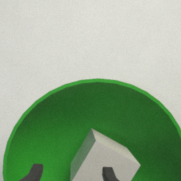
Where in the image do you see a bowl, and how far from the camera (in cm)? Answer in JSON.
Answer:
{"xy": [62, 138], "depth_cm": 20.1}

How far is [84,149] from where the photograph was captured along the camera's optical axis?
0.179 meters

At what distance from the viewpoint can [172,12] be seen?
20.9 centimetres

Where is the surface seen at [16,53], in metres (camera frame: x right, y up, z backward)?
(-0.075, 0.037, -0.197)

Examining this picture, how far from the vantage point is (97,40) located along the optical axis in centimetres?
20.4

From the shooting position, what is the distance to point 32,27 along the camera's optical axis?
0.198 meters

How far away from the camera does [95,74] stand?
0.205m

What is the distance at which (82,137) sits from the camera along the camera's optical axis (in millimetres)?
203

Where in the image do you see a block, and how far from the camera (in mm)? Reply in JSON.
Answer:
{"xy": [97, 157], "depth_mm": 160}

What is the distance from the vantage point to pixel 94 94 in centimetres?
18.6

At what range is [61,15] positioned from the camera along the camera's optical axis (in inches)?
7.86

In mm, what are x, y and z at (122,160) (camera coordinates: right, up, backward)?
(27, -59, -162)
